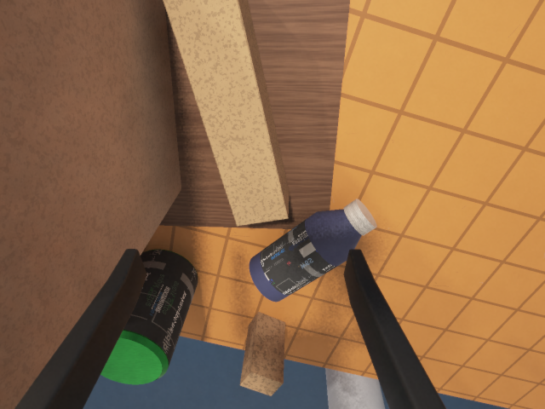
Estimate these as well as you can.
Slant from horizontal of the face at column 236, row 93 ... 0 deg
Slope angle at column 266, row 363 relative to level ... 90 deg
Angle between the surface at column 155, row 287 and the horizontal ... 90 deg
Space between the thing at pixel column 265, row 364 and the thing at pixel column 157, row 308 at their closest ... 8 centimetres
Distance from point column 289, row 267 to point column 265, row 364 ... 13 centimetres
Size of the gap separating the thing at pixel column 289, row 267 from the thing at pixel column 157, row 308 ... 7 centimetres
